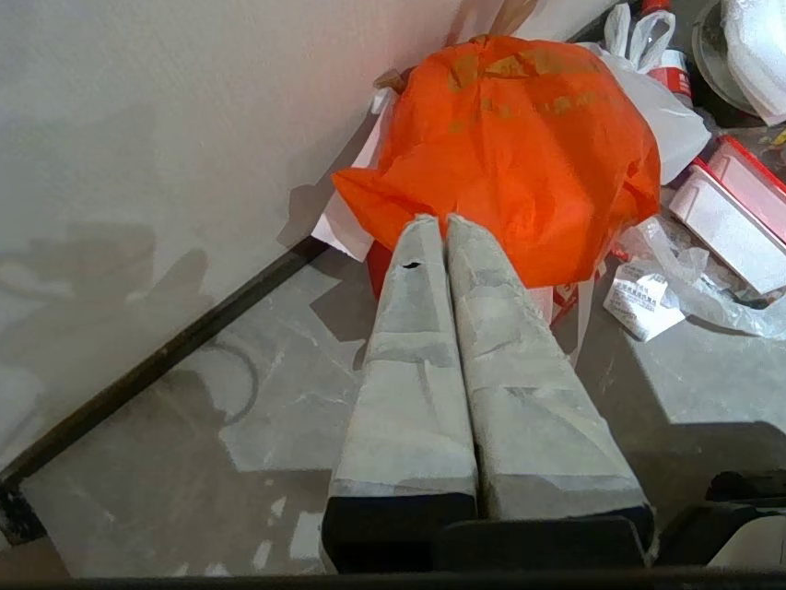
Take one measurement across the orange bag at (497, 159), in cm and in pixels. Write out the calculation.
Actual size ~ 19.4 cm
Edges: (412, 74), (598, 260)
Apparent size = sqrt((598 - 412)**2 + (260 - 74)**2) = 263 px
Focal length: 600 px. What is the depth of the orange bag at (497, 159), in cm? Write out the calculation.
Distance from the camera = focal length * actual size / apparent size = 600 * 19.4 / 263 = 44.3 cm
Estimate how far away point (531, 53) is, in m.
0.443
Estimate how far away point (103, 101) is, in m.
0.309
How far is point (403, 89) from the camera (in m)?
0.505
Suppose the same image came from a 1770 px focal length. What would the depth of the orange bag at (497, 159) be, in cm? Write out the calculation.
Distance from the camera = focal length * actual size / apparent size = 1770 * 19.4 / 263 = 130.6 cm
